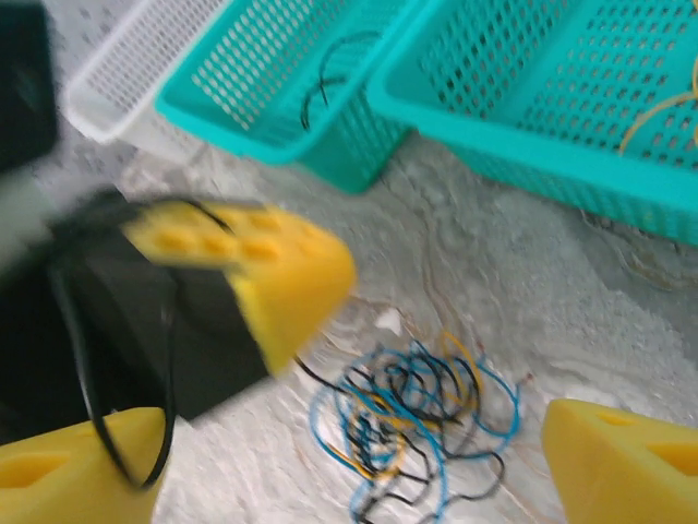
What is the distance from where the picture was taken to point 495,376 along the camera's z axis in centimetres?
25.8

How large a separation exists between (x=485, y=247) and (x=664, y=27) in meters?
0.204

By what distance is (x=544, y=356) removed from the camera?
249mm

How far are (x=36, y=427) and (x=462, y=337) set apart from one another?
0.759 feet

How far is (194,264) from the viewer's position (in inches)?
4.25

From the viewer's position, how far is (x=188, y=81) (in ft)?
1.444

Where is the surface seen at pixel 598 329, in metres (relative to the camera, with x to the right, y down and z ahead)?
(0.142, 0.038, 0.242)

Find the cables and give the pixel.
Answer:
(420, 426)

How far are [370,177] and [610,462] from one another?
31.5cm

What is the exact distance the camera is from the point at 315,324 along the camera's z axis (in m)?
0.124

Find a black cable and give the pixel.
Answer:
(104, 431)

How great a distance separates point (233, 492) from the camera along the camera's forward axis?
0.308 meters

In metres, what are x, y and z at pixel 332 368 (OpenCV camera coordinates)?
(-0.014, 0.078, 0.315)

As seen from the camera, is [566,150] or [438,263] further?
[438,263]

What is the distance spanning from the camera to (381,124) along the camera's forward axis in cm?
33.9

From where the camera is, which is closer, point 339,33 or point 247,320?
point 247,320

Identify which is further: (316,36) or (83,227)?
(316,36)

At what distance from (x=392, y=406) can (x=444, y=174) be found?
185 millimetres

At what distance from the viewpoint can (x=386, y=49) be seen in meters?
0.278
